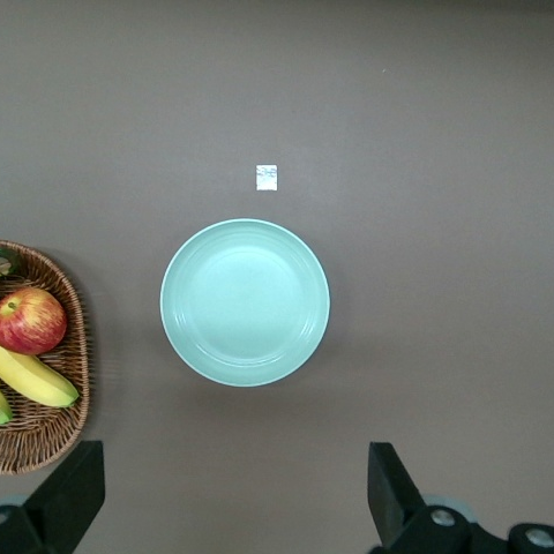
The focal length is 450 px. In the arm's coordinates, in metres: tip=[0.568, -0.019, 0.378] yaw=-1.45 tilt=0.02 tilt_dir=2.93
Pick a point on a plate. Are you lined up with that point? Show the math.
Plate: pixel (245, 287)
Where the gripper would land: (259, 298)
Offset right in the picture ~ -0.017 m
Offset up in the picture ~ 0.014 m
Picture right, in the arm's axes = (cos(yaw), sin(yaw)) = (cos(-1.45), sin(-1.45)) = (0.121, -0.993)
Picture up, in the arm's axes = (-sin(yaw), cos(yaw)) = (0.993, 0.121)
Move = offset right * picture right + offset up * picture up = -0.017 * (0.121, -0.993) + 0.014 * (0.993, 0.121) = (0.012, 0.019) m
Target = tip + move = (0.568, -0.019) + (0.012, 0.019) = (0.580, 0.000) m
Distance to move = sqrt(0.012**2 + 0.019**2) = 0.022 m
Lined up (within 0.02 m)? 0.022 >= 0.02, so no
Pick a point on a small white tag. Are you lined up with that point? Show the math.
Small white tag: pixel (266, 172)
Where the gripper would land: (259, 298)
Offset right in the picture ~ 0.010 m
Offset up in the picture ~ 0.152 m
Picture right, in the arm's axes = (cos(yaw), sin(yaw)) = (cos(-1.45), sin(-1.45)) = (0.121, -0.993)
Picture up, in the arm's axes = (-sin(yaw), cos(yaw)) = (0.993, 0.121)
Move = offset right * picture right + offset up * picture up = 0.010 * (0.121, -0.993) + 0.152 * (0.993, 0.121) = (0.152, 0.008) m
Target = tip + move = (0.568, -0.019) + (0.152, 0.008) = (0.720, -0.011) m
Distance to move = sqrt(0.152**2 + 0.008**2) = 0.152 m
Lined up (within 0.02 m)? 0.152 >= 0.02, so no
